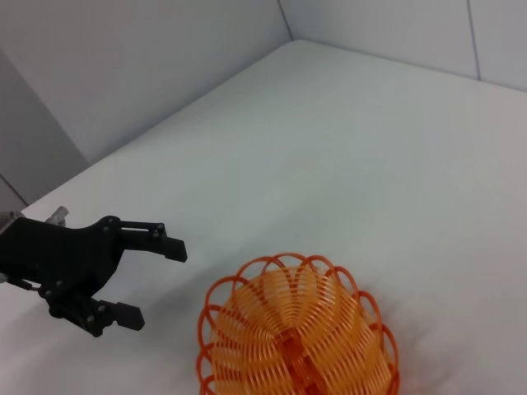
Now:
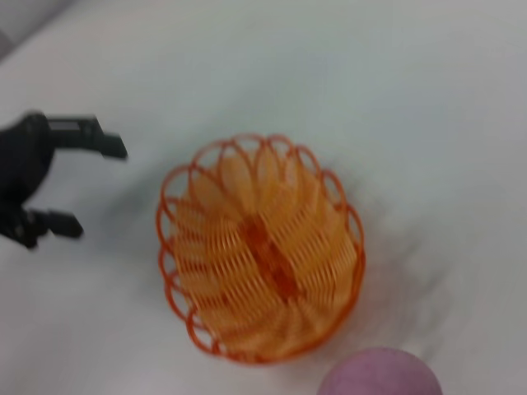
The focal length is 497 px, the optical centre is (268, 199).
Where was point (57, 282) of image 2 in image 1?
[96, 382]
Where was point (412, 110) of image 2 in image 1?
[447, 240]
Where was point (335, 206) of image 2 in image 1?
[371, 326]
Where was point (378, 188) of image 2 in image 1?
[414, 312]
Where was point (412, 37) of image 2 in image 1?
[448, 175]
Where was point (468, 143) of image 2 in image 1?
[502, 275]
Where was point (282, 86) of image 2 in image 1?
[325, 211]
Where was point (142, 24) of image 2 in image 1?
[204, 151]
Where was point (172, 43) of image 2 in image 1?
[228, 168]
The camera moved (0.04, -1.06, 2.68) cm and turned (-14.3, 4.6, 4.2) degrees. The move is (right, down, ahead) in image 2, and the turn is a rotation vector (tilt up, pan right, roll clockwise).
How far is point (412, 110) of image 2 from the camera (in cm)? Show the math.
In image 1: (447, 240)
Lens distortion: small
Corrected for the turn = (447, 240) rotated by (14.3, -4.6, -4.2) degrees = (403, 104)
Shift in x = 403 - 412 = -9 px, too small to triangulate
Depth ≈ 36.7 cm
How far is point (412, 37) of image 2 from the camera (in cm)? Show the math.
In image 1: (448, 175)
Lens distortion: small
Corrected for the turn = (448, 175) rotated by (14.3, -4.6, -4.2) degrees = (404, 37)
Shift in x = 404 - 412 = -8 px, too small to triangulate
Depth ≈ 40.8 cm
